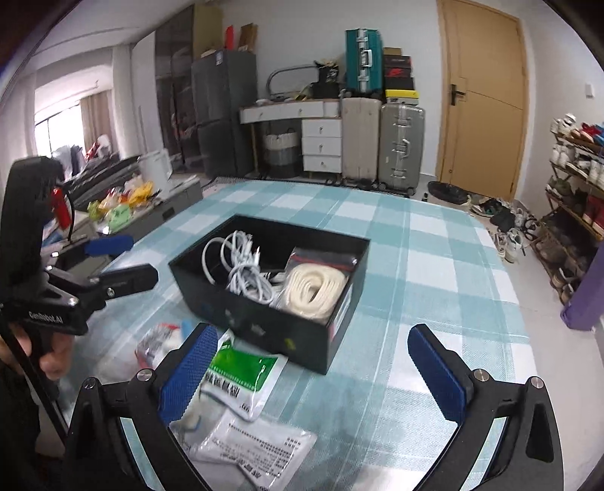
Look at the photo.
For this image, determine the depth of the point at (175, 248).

About 367 mm.

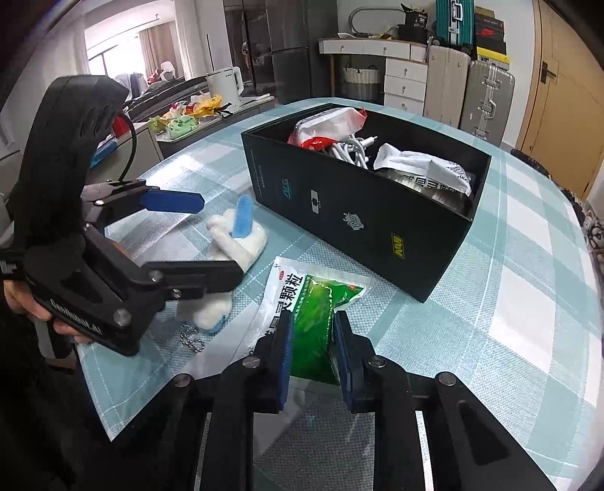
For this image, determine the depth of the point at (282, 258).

About 172 mm.

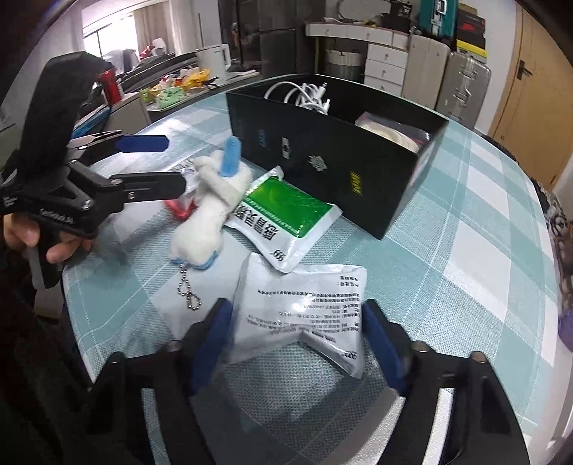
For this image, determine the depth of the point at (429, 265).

About 143 mm.

